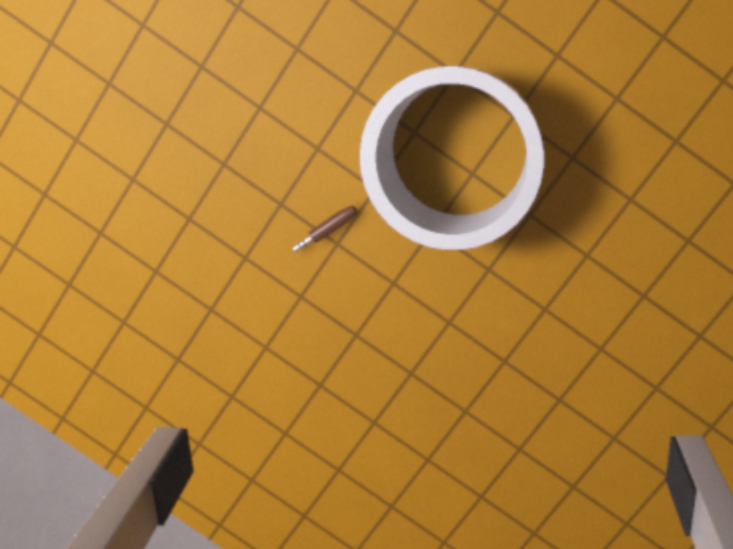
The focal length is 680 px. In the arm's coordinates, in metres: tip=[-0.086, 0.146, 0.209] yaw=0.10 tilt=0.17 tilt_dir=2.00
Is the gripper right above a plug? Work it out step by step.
Plug: pixel (327, 227)
Spot straight below the gripper: (487, 203)
Offset right in the image: about -0.091 m
Offset up in the image: about -0.014 m
Image right, in the arm's axes = (cos(yaw), sin(yaw)) = (cos(0.10), sin(0.10)) = (0.995, 0.100)
Image up, in the arm's axes = (-sin(yaw), cos(yaw)) = (-0.100, 0.995)
Move = offset right * image right + offset up * image up = -0.091 * (0.995, 0.100) + (-0.014) * (-0.100, 0.995) = (-0.089, -0.023) m
New position = tip + move = (-0.086, 0.146) + (-0.089, -0.023) = (-0.175, 0.123) m
Distance to move = sqrt((-0.089)^2 + (-0.023)^2) = 0.092 m
Lined up (within 0.02 m)? 0.092 >= 0.02, so no
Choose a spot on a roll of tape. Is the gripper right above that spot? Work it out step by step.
Roll of tape: pixel (408, 205)
Spot straight below the gripper: (487, 203)
Offset right in the image: about -0.042 m
Offset up in the image: about 0.003 m
Image right, in the arm's axes = (cos(yaw), sin(yaw)) = (cos(0.10), sin(0.10)) = (0.995, 0.100)
Image up, in the arm's axes = (-sin(yaw), cos(yaw)) = (-0.100, 0.995)
Move = offset right * image right + offset up * image up = -0.042 * (0.995, 0.100) + 0.003 * (-0.100, 0.995) = (-0.042, -0.001) m
New position = tip + move = (-0.086, 0.146) + (-0.042, -0.001) = (-0.128, 0.145) m
Distance to move = sqrt((-0.042)^2 + (-0.001)^2) = 0.042 m
Lined up (within 0.02 m)? 0.042 >= 0.02, so no
